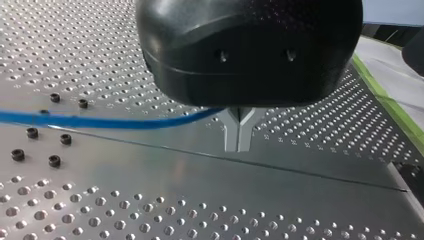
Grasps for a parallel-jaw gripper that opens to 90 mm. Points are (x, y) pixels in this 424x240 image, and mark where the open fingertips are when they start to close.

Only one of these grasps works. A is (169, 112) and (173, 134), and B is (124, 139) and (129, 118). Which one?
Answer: B

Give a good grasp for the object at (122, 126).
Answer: [[107, 139], [112, 117]]

